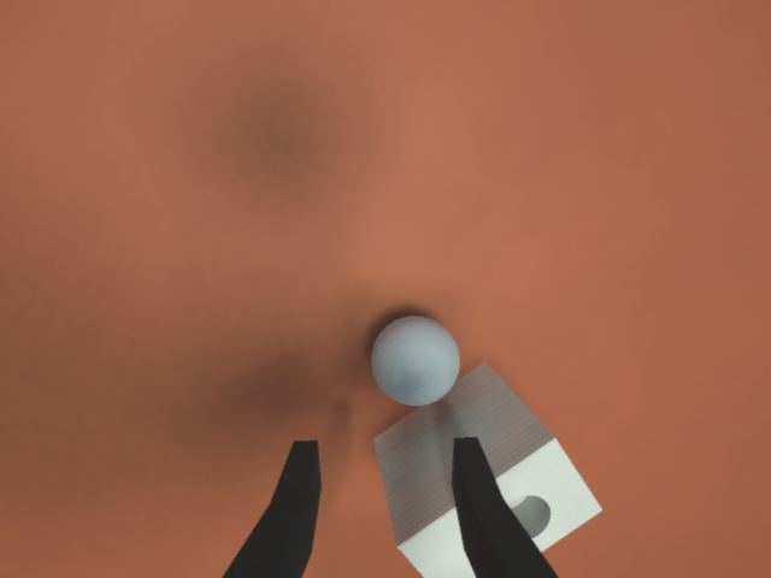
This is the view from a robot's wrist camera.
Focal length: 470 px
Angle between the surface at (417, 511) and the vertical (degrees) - 0°
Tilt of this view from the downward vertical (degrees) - 16°
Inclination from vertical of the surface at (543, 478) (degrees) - 90°
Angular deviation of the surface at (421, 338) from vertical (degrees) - 40°
